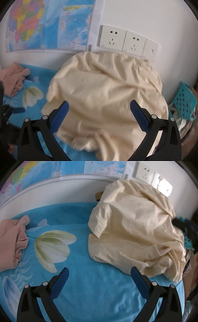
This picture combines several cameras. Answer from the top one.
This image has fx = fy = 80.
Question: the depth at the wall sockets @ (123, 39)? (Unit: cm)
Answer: 24.0

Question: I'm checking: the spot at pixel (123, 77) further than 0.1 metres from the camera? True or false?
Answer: True.

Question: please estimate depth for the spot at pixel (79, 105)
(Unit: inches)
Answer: 8.2

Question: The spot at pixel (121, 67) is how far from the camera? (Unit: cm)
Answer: 20.9

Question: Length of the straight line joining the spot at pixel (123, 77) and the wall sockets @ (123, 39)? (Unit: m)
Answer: 0.146

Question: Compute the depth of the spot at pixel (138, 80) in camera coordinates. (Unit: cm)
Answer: 19.9

